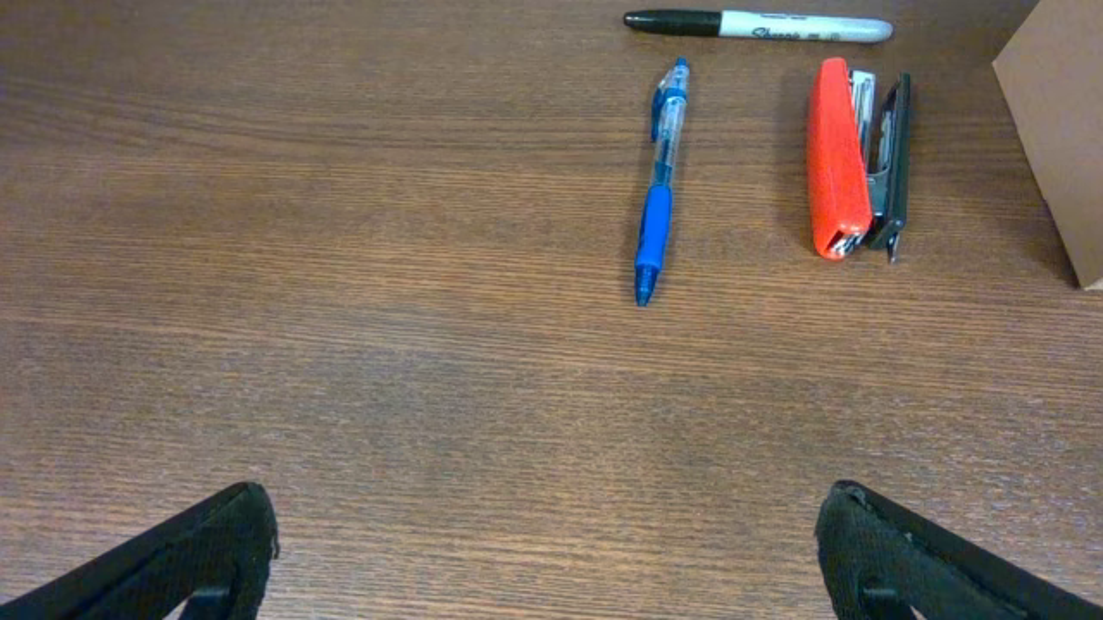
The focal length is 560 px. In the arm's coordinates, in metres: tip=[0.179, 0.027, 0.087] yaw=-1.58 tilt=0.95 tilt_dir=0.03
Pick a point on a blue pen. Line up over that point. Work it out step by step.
Blue pen: at (667, 104)
Spot straight below the gripper: (566, 559)
Error right in the image ≈ 0.050 m
Error up in the image ≈ 0.199 m
Image right, in the arm's axes = (cos(yaw), sin(yaw)) = (cos(-1.58), sin(-1.58)) = (-0.009, -1.000)
Image up, in the arm's axes = (-sin(yaw), cos(yaw)) = (1.000, -0.009)
Move = error right × image right + error up × image up = 0.050 × (-0.009, -1.000) + 0.199 × (1.000, -0.009) = (0.199, -0.052) m
Target = tip + move = (0.179, 0.027) + (0.199, -0.052) = (0.378, -0.025) m
Length of the move = √(0.199² + (-0.052)²) = 0.206 m
Lined up before moving (within 0.02 m)? 0.206 ≥ 0.02, so no
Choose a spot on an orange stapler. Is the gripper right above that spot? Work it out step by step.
Orange stapler: at (859, 195)
Spot straight below the gripper: (566, 559)
Error right in the image ≈ 0.118 m
Error up in the image ≈ 0.131 m
Image right, in the arm's axes = (cos(yaw), sin(yaw)) = (cos(-1.58), sin(-1.58)) = (-0.009, -1.000)
Image up, in the arm's axes = (-sin(yaw), cos(yaw)) = (1.000, -0.009)
Move = error right × image right + error up × image up = 0.118 × (-0.009, -1.000) + 0.131 × (1.000, -0.009) = (0.130, -0.119) m
Target = tip + move = (0.179, 0.027) + (0.130, -0.119) = (0.309, -0.092) m
Length of the move = √(0.130² + (-0.119)²) = 0.176 m
Lined up (within 0.02 m)? 0.176 ≥ 0.02, so no
